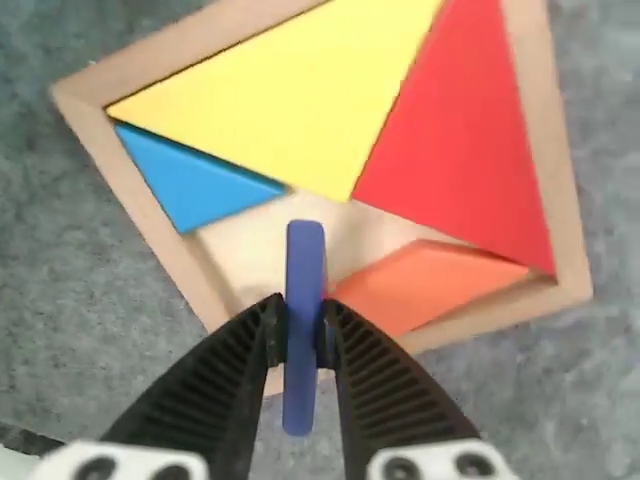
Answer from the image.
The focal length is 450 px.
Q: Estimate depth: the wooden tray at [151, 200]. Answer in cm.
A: 13.7
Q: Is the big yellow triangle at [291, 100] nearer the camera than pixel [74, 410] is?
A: Yes
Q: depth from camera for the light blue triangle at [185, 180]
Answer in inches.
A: 5.3
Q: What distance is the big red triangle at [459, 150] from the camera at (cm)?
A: 12.9
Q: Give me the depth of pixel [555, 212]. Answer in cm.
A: 13.9
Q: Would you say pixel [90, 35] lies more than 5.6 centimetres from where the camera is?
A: Yes
